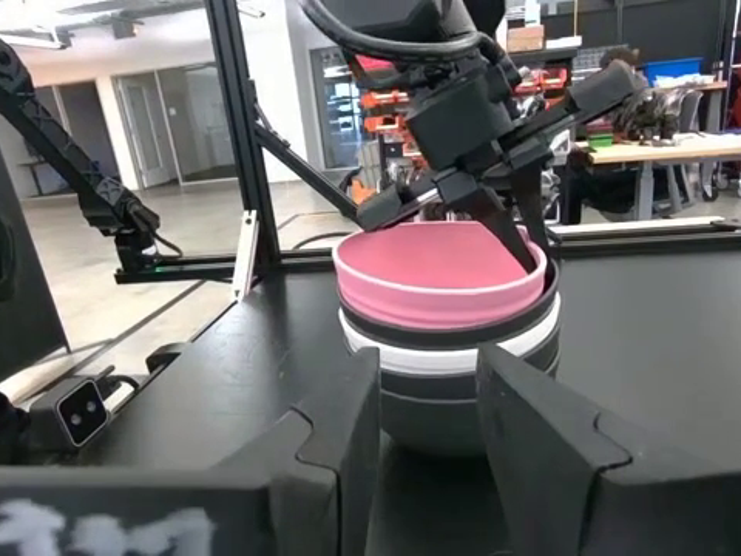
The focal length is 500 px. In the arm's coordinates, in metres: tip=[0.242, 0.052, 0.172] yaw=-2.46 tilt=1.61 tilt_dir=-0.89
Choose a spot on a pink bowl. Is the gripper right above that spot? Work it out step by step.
Pink bowl: pixel (429, 275)
Spot straight below the gripper: below the image
Error right in the image ~ 0.019 m
Error up in the image ~ 0.252 m
Image right, in the arm's axes = (cos(yaw), sin(yaw)) = (cos(-2.46), sin(-2.46)) = (-0.777, -0.630)
Image up, in the arm's axes = (-sin(yaw), cos(yaw)) = (0.630, -0.777)
Move = error right * image right + error up * image up = 0.019 * (-0.777, -0.630) + 0.252 * (0.630, -0.777) = (0.144, -0.208) m
Target = tip + move = (0.242, 0.052) + (0.144, -0.208) = (0.386, -0.156) m
Length of the move = sqrt(0.144**2 + (-0.208)**2) = 0.253 m
Lined up (within 0.02 m)? 0.253 >= 0.02, so no
